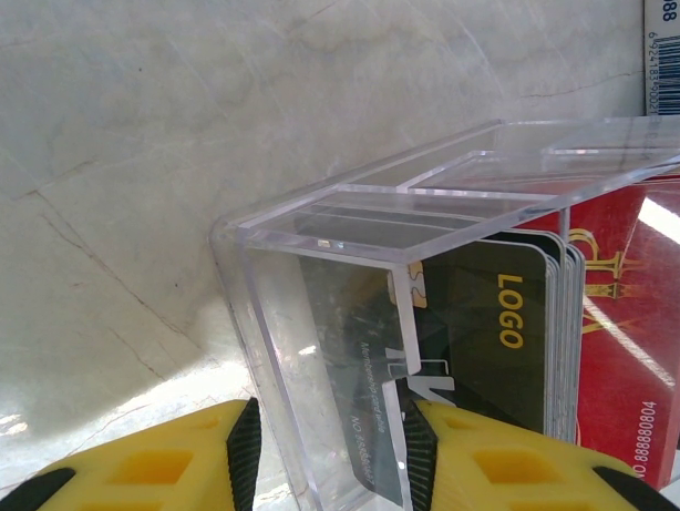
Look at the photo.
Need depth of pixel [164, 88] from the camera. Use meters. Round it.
0.08 m
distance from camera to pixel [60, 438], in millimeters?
91 mm
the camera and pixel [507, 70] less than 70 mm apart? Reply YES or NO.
NO
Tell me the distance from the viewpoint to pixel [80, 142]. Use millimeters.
79 mm
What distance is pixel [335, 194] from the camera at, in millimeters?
108 mm
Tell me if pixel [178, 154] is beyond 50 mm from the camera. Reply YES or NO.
YES
